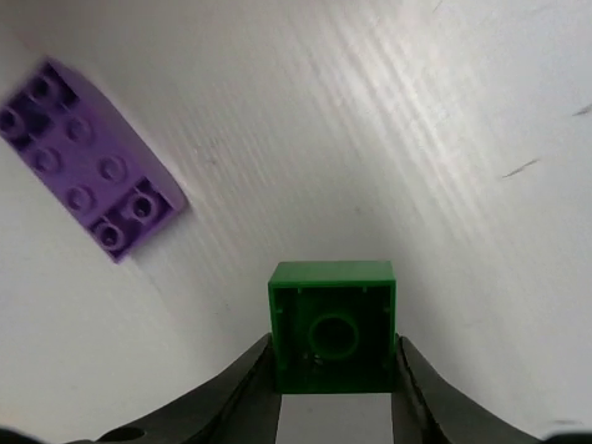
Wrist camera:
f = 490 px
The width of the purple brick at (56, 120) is 3.5 cm.
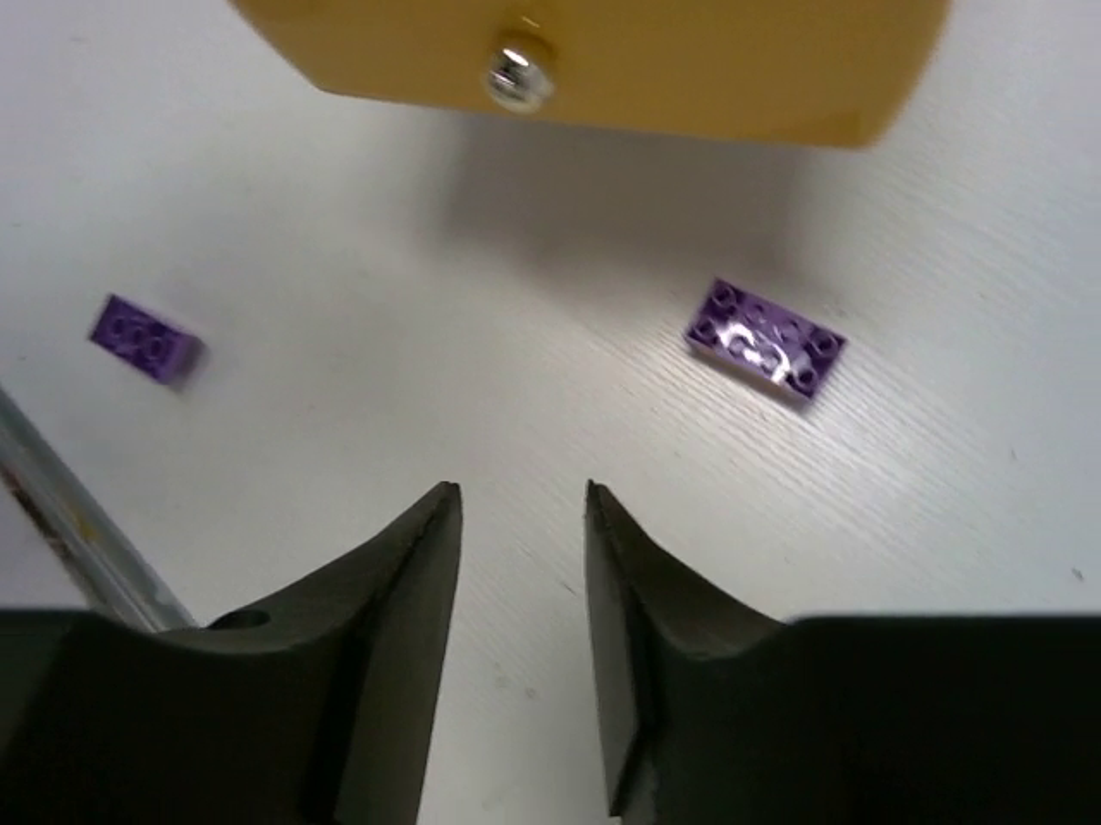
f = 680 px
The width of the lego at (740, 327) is 3.1 cm.
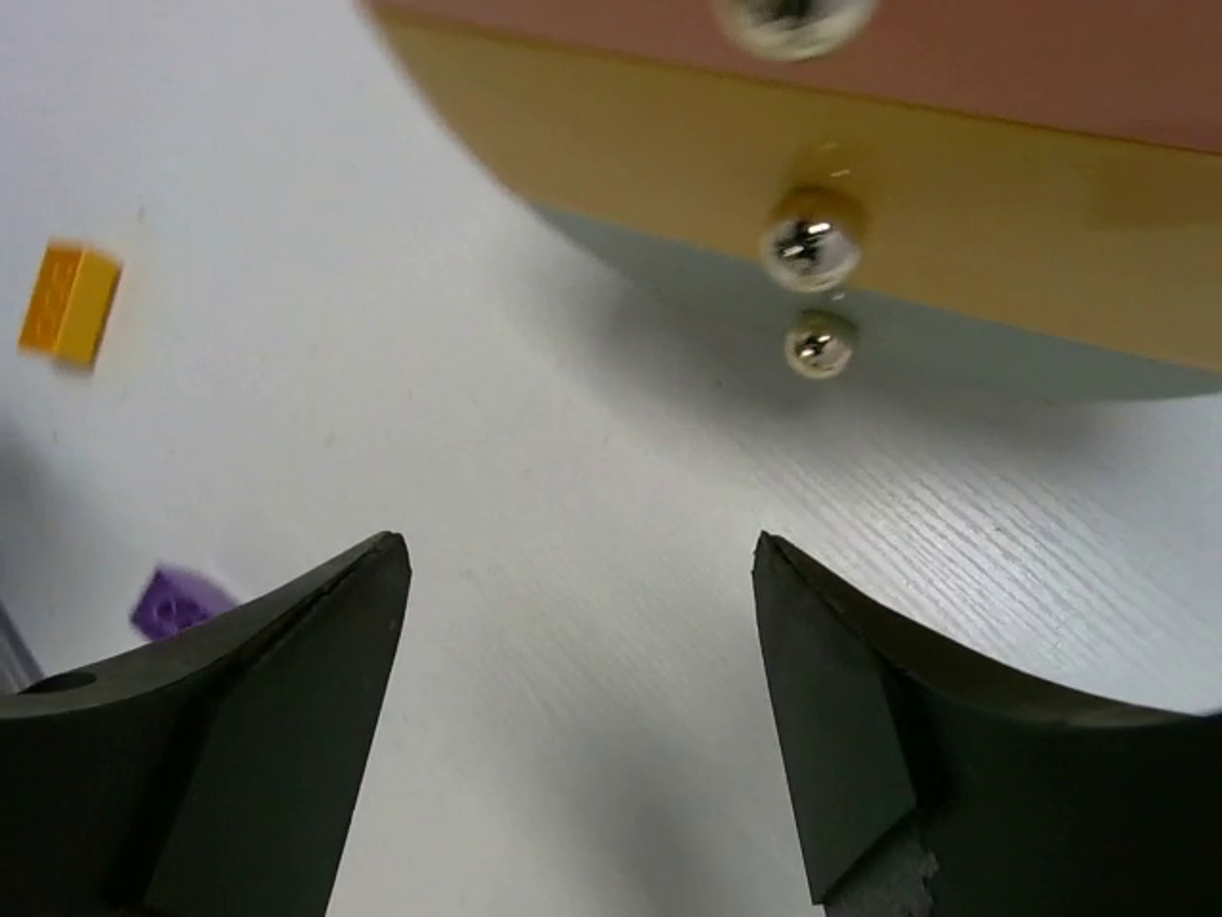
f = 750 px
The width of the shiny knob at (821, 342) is 2.1 cm.
